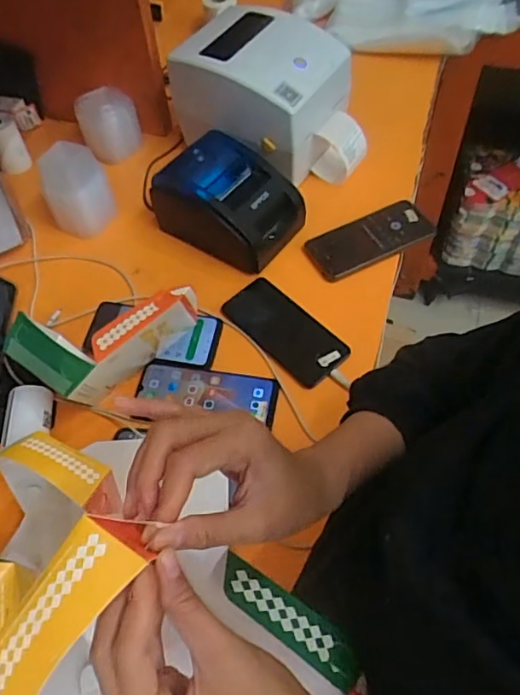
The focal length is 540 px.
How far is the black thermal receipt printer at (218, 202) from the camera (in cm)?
73.6
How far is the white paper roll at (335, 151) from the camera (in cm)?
80.0
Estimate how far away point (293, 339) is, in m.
0.667
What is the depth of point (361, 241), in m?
0.729
